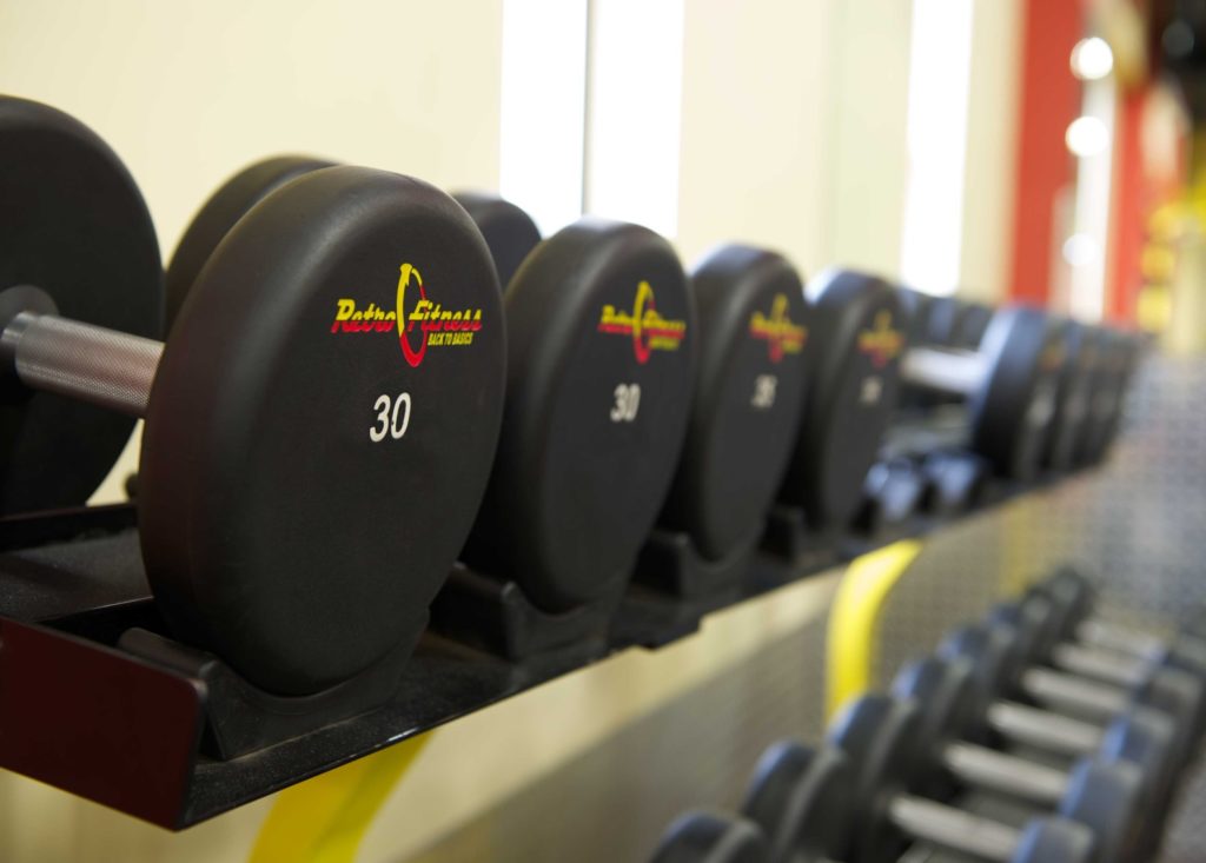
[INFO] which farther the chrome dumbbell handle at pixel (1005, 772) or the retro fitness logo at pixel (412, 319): The chrome dumbbell handle.
